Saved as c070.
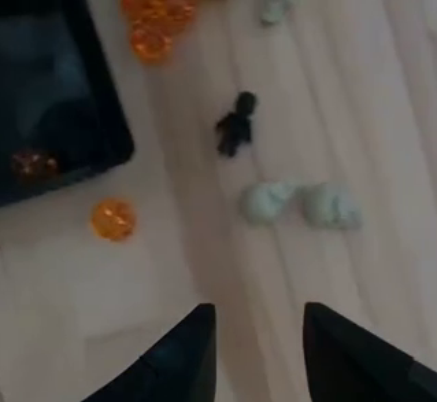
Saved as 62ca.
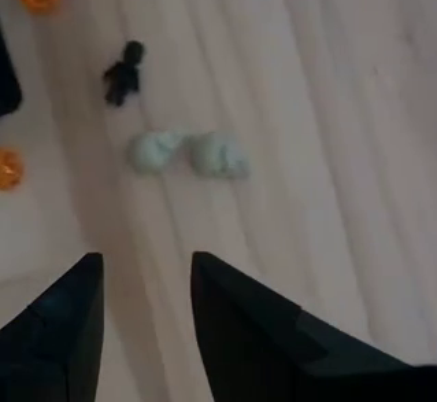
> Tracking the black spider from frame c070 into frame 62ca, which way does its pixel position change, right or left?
left
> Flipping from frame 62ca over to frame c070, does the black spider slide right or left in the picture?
right
